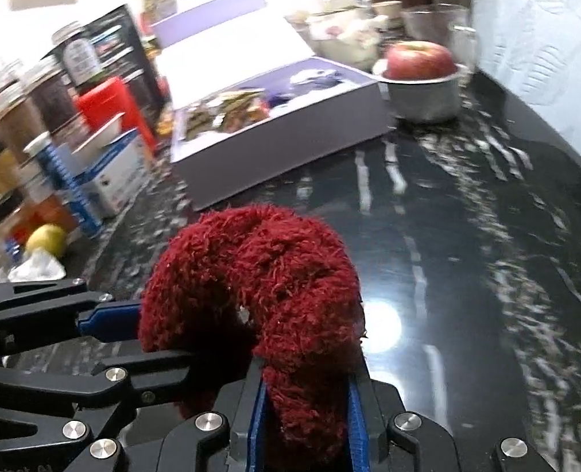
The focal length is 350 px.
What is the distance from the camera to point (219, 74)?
0.503 meters

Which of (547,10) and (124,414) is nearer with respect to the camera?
(124,414)

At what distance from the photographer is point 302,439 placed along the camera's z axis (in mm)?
87

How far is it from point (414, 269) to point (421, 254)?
0.046 feet

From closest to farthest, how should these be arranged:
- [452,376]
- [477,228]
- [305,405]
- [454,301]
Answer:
[305,405], [452,376], [454,301], [477,228]

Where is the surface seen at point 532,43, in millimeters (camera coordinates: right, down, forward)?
(374, -314, 402)

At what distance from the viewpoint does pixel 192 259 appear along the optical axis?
10.6 cm

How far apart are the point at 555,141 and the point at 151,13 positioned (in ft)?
2.862

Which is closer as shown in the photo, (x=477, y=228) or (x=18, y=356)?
(x=477, y=228)

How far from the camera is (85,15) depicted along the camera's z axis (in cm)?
63.8

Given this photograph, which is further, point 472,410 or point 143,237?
point 143,237

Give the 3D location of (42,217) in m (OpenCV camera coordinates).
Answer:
(-0.330, -0.030, 0.386)

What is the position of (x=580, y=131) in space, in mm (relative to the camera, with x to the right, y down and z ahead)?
(372, -146, 331)

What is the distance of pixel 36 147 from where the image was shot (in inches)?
12.35

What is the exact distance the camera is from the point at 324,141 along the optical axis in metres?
0.341

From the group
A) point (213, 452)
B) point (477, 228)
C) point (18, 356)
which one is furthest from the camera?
point (18, 356)

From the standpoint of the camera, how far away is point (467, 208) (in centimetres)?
23.1

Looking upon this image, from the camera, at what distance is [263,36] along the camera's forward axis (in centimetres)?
53.4

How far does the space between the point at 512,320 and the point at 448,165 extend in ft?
0.529

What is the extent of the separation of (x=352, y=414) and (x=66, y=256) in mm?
428

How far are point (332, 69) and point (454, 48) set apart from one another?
0.542 ft

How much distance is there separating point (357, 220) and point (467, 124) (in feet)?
0.589

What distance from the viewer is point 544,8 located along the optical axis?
35.4 centimetres
